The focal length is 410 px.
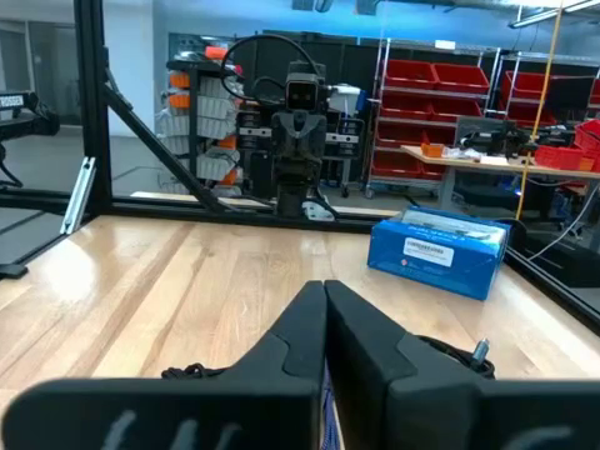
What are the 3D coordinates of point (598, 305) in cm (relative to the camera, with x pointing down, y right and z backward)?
(45.1, 166.2, -232.4)

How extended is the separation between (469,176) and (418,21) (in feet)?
7.331

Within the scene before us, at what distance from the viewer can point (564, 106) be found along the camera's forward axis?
11.747 ft

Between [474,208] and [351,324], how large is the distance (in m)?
3.250

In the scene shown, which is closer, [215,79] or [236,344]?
[236,344]

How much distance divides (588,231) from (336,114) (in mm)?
3319

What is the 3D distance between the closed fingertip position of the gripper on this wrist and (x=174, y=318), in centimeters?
35.4

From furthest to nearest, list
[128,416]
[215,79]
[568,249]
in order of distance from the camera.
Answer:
[568,249] → [215,79] → [128,416]

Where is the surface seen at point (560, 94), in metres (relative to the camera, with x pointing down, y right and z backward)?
(-1.122, 2.233, -3.564)

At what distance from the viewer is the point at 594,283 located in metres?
2.572

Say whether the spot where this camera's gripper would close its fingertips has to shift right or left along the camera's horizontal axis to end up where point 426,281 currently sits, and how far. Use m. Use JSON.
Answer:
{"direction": "right", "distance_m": 0.169}

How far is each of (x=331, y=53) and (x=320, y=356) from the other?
4.141 meters

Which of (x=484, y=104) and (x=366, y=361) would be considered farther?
(x=484, y=104)

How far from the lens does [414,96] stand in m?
3.743

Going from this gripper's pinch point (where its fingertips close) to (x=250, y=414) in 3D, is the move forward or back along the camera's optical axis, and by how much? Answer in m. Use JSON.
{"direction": "back", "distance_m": 0.075}

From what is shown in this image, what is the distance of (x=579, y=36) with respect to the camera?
15.124 feet

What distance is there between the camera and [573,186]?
350.0cm

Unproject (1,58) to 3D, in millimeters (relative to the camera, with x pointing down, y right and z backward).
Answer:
(-1840, -3285, -4234)

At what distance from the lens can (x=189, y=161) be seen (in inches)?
99.40

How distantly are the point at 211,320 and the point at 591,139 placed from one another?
2.722m

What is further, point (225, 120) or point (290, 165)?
point (225, 120)

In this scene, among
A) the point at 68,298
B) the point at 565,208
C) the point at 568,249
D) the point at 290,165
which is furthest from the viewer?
the point at 565,208

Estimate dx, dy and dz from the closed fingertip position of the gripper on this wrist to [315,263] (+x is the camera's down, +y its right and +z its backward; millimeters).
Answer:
(38, 18, -492)

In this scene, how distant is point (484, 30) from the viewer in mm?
4369

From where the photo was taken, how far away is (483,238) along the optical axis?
576 millimetres

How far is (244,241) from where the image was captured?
657 millimetres

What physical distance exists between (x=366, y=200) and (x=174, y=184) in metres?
1.963
